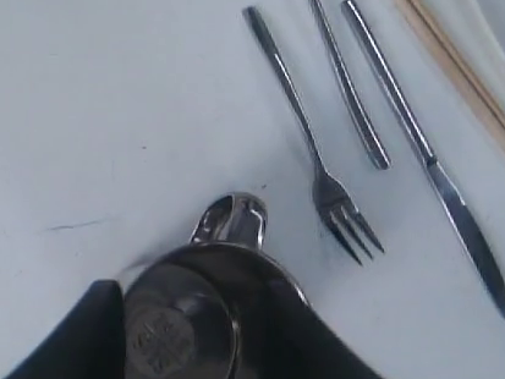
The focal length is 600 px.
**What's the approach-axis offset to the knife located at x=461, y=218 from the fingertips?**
It's 217 mm.

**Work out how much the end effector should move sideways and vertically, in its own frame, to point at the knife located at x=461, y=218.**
It's 159 mm right and 81 mm down in the gripper's frame.

